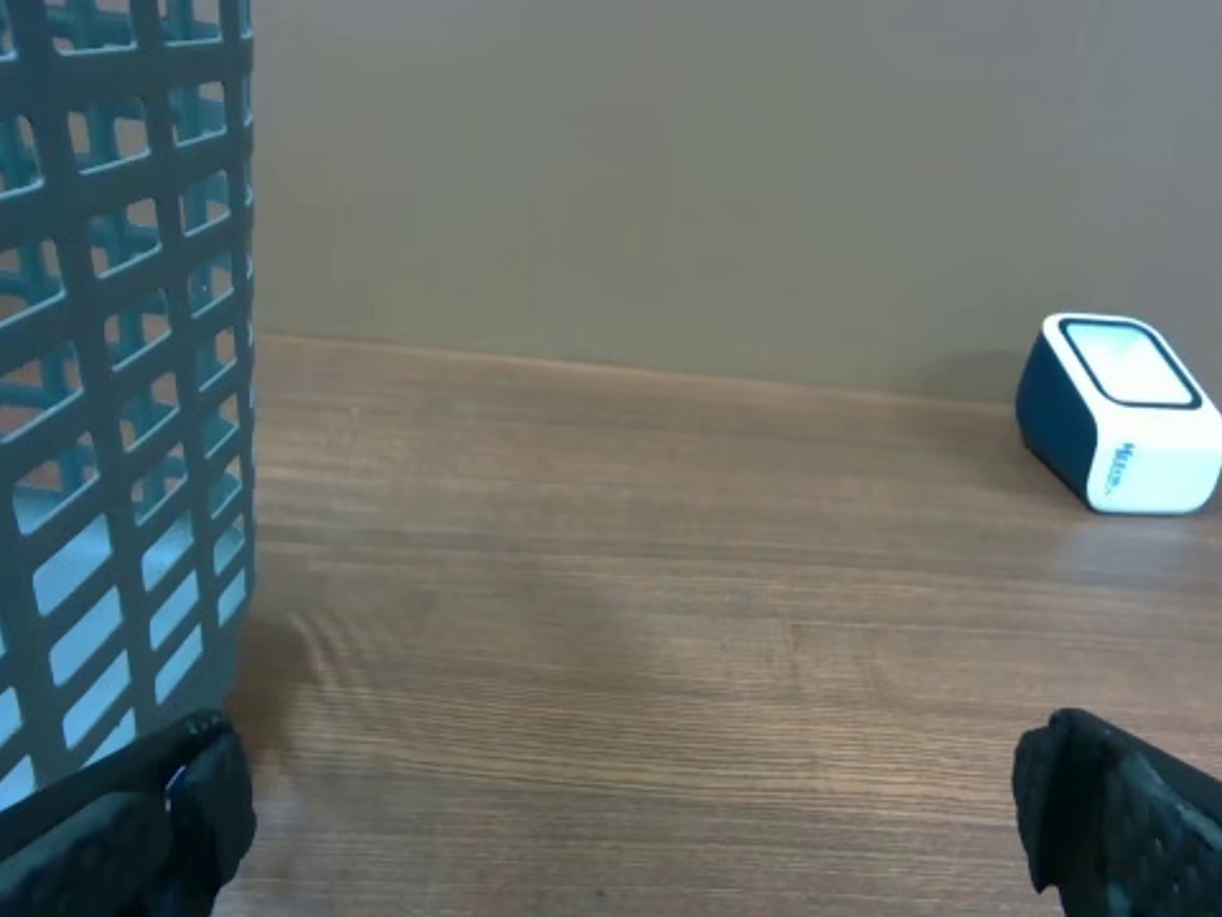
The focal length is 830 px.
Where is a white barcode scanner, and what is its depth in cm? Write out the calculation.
Position in the image: (1121, 424)
Opposite edges: (1039, 335), (1204, 501)
Apparent span = sqrt((1204 - 1039)**2 + (501 - 335)**2) = 234 px
Real span ~ 14.2 cm
Depth = focal length * real span / apparent span = 830 * 14.2 / 234 = 50.4 cm
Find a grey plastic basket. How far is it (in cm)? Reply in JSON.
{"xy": [42, 123], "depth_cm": 15.8}
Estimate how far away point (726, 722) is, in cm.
33.0
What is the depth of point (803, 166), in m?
0.56
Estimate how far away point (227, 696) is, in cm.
31.4
